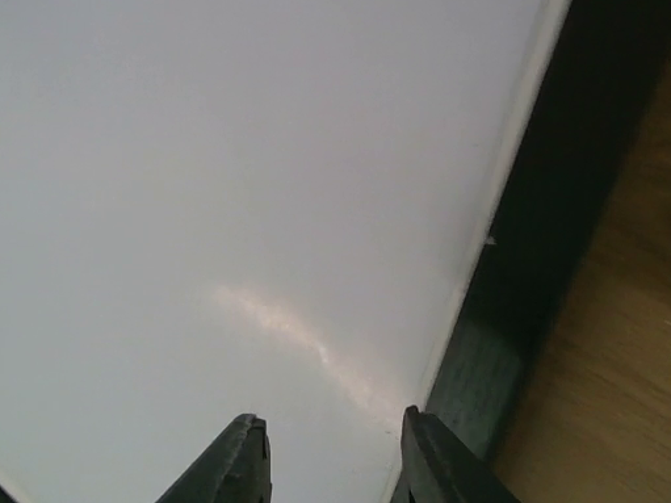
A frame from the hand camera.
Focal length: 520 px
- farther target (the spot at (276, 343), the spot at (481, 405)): the spot at (276, 343)
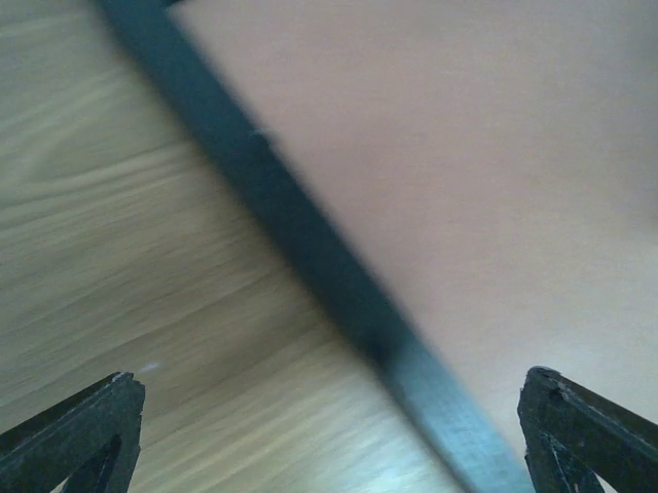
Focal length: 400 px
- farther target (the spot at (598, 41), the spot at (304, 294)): the spot at (598, 41)
